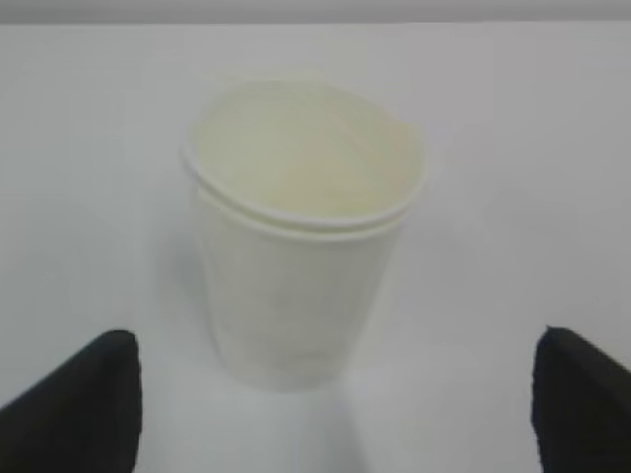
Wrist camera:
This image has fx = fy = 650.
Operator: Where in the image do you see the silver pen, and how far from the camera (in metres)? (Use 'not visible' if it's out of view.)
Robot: not visible
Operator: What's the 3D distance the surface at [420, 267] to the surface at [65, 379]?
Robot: Approximately 0.210 m
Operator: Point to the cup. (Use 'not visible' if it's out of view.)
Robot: [300, 260]
